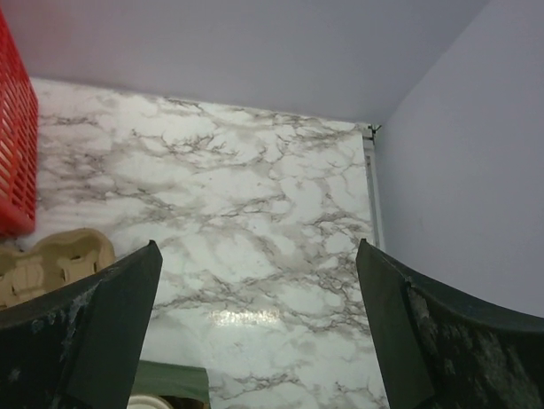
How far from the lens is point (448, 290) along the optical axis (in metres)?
0.093

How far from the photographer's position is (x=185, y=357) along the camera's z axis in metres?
0.522

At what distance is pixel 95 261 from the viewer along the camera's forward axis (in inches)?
20.58

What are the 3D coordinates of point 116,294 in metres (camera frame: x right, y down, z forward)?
(-0.048, 0.028, 0.106)

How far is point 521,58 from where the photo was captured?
42.7 centimetres

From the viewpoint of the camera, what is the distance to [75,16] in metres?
0.517

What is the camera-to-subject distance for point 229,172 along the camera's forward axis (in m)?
0.651

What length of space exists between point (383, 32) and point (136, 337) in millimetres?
563

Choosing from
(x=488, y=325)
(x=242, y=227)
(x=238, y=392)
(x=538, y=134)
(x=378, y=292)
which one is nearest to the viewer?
(x=488, y=325)

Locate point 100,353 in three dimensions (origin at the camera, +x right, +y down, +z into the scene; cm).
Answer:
(-4.8, 4.2, 9.6)

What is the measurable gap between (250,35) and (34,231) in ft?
1.503

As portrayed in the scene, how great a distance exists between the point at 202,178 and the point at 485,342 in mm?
602

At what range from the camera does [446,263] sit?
20.90 inches

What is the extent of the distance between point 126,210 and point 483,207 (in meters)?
0.546

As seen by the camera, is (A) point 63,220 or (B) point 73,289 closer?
(B) point 73,289

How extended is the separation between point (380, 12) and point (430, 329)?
0.535 m

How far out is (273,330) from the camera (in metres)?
0.562

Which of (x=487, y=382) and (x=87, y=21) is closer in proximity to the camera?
(x=487, y=382)

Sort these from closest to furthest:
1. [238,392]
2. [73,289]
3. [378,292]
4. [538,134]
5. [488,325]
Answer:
[488,325] → [73,289] → [378,292] → [538,134] → [238,392]

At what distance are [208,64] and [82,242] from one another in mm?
357

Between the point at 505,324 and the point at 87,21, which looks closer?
the point at 505,324

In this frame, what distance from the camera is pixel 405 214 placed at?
2.141 feet

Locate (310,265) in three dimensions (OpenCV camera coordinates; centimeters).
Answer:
(6.8, 10.8, 61.6)
